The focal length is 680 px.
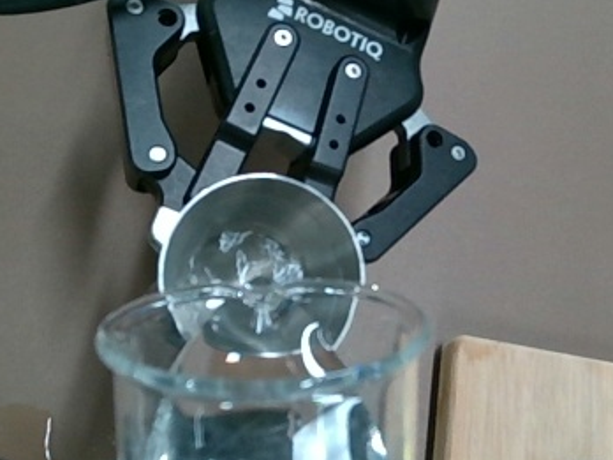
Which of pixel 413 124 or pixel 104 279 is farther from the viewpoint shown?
pixel 104 279

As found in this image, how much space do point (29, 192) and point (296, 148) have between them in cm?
15.8

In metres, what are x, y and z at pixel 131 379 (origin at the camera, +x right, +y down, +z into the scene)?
(-0.028, 0.024, 0.112)

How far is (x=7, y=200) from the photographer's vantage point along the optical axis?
0.298 m

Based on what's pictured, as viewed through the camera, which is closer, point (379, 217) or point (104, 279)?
point (379, 217)

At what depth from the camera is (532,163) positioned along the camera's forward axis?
1.170 feet

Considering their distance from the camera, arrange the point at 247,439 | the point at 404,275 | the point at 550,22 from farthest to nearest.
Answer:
the point at 550,22 → the point at 404,275 → the point at 247,439

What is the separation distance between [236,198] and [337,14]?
0.066 metres

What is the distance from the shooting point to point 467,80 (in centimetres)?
36.5

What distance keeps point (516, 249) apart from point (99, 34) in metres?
0.231

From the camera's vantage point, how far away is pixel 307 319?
0.169 m

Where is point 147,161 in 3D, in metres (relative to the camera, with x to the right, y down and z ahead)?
(-0.043, -0.019, 0.186)

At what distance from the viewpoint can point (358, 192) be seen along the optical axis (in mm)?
331

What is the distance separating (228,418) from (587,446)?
9.43 inches

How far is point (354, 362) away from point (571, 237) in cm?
22.0

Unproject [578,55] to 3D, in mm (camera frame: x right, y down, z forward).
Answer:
(161, -103, 388)

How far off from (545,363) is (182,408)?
0.234 meters

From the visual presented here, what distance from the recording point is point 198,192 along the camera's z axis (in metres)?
0.181

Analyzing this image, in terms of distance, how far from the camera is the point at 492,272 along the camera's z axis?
13.05 inches

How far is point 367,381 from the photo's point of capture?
0.110 m

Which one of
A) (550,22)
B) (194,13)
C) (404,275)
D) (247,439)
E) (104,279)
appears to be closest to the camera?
(247,439)

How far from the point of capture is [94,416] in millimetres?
278

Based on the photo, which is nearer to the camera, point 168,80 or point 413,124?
point 413,124
